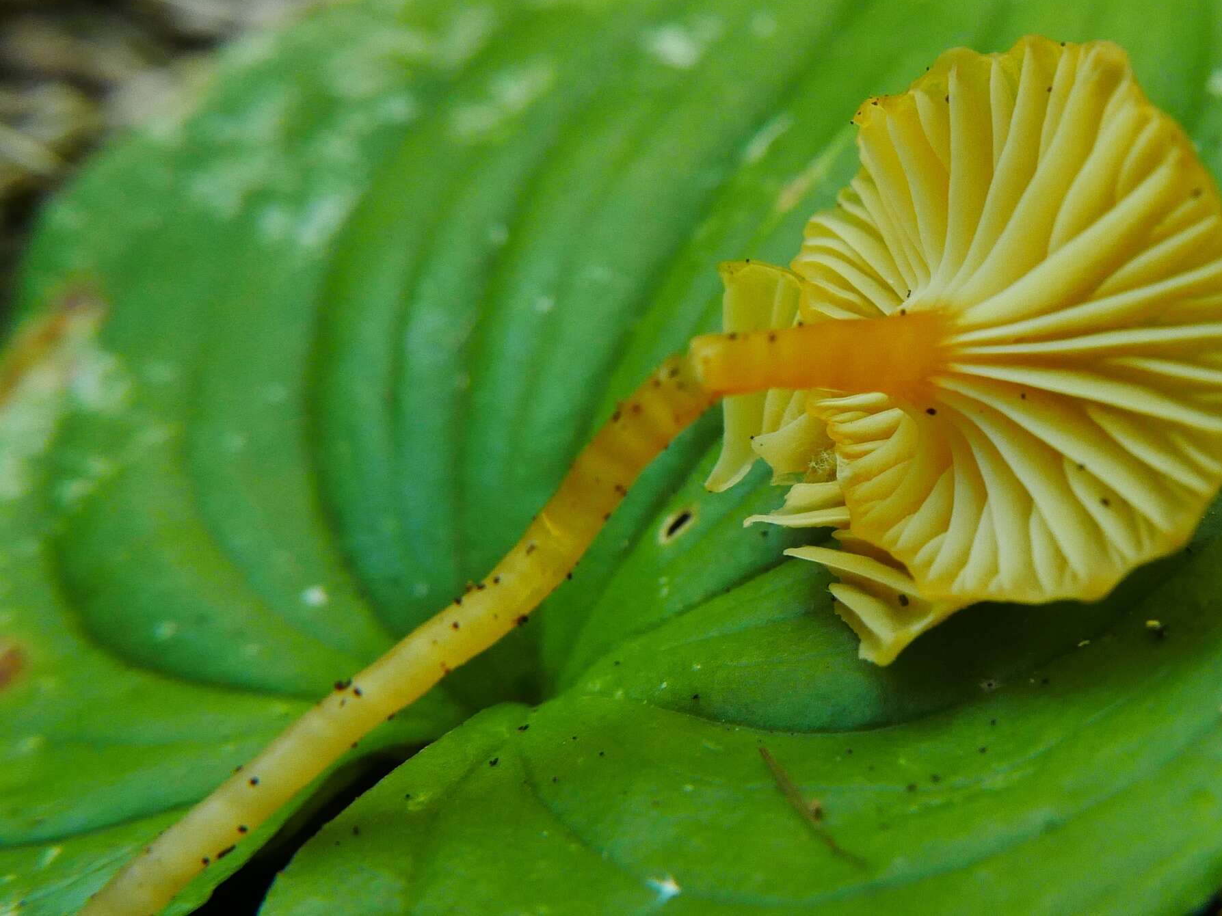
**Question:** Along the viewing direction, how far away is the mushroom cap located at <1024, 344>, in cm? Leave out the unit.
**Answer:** 6.0

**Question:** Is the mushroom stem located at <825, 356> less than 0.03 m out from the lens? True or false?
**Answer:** False

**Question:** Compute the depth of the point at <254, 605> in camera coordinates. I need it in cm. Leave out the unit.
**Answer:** 8.3

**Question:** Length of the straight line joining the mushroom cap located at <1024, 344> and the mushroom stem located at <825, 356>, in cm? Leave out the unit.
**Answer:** 0.8

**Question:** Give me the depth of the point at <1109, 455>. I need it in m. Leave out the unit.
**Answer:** 0.057

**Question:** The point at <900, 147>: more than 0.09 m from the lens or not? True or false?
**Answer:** False

